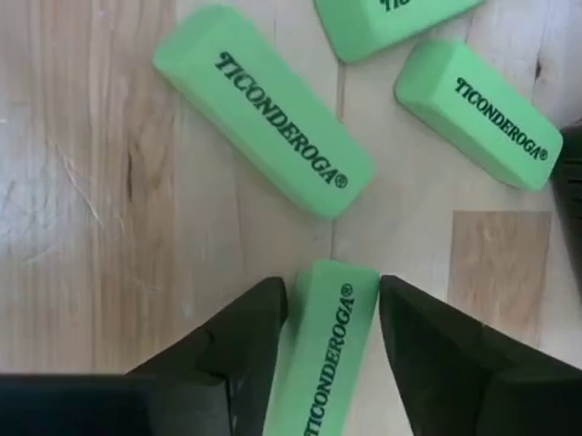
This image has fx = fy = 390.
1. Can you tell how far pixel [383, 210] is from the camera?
Close to 114 millimetres.
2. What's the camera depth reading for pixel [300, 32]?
Close to 99 millimetres.
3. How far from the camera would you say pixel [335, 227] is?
I'd say 108 millimetres.
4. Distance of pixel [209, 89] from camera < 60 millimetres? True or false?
false
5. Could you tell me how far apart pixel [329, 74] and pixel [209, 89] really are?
Just about 36 millimetres.
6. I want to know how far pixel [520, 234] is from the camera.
It's 131 millimetres away.
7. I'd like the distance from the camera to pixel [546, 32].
121 millimetres, roughly.
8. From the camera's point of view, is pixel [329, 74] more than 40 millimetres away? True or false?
true
